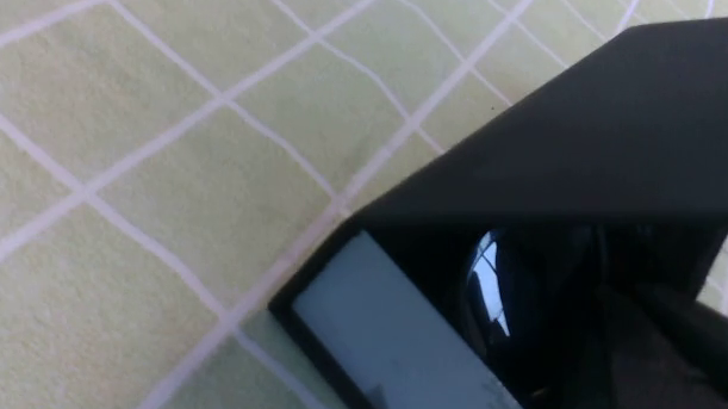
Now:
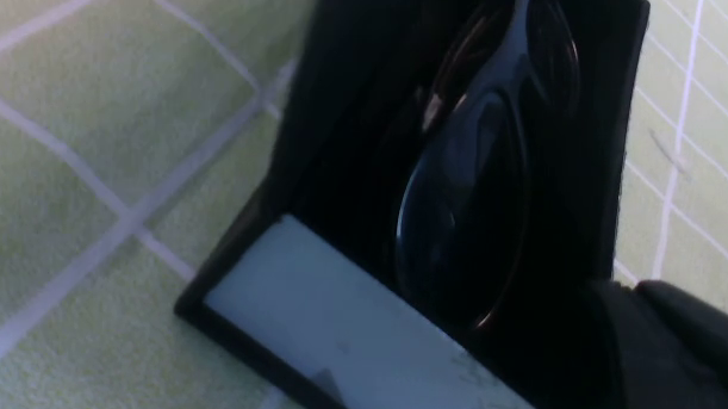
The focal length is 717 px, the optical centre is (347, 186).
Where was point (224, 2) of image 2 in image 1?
[305, 119]
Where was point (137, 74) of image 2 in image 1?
[231, 189]
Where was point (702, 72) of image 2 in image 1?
out of view
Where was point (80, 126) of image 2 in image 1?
[184, 239]
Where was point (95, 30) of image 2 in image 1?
[197, 151]
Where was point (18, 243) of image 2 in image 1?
[134, 347]
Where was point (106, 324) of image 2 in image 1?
out of view
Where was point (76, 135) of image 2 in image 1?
[181, 247]
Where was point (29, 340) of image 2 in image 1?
out of view
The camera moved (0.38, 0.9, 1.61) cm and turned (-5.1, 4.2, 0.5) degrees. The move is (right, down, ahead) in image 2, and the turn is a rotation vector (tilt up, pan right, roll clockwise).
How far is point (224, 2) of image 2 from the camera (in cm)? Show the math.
Match in image 1: (305, 119)
Lens distortion: small
Without the rotation = (305, 119) rotated by (5.1, -4.2, -0.5) degrees = (250, 54)
Parallax in y = 54 - 2 = 52 px
Pixels from centre = 54 - 186 = -132 px
Depth = (focal length · move down - pixels from centre · move ahead) / parallax = (717 · 0.9 - (-132) · 1.61) / 52 = (645.3 - (-212.52)) / 52 = 857.82 / 52 = 16.5 cm
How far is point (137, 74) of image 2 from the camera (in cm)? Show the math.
Match in image 1: (231, 189)
Lens distortion: small
Without the rotation = (231, 189) rotated by (5.1, -4.2, -0.5) degrees = (176, 126)
Parallax in y = 126 - 74 = 52 px
Pixels from centre = 126 - 186 = -60 px
Depth = (focal length · move down - pixels from centre · move ahead) / parallax = (717 · 0.9 - (-60) · 1.61) / 52 = (645.3 - (-96.6)) / 52 = 741.9 / 52 = 14.3 cm
